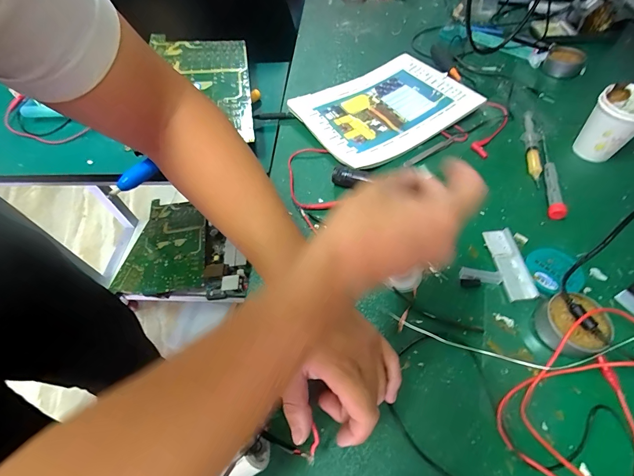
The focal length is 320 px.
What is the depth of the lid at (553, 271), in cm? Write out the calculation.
Endpoints: (529, 271), (584, 271)
Physical span ≈ 6.6 cm
Apparent span = 584 − 529 = 55 px
Depth = focal length × physical span ÷ apparent span = 320 × 6.6 ÷ 55 = 38.4 cm
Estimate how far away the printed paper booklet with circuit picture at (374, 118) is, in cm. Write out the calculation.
Endpoints: (287, 105), (486, 98)
Physical span ≈ 35.7 cm
Apparent span = √((486 − 287)² + (105 − 98)²) = 199 px
Depth = focal length × physical span ÷ apparent span = 320 × 35.7 ÷ 199 = 57.4 cm
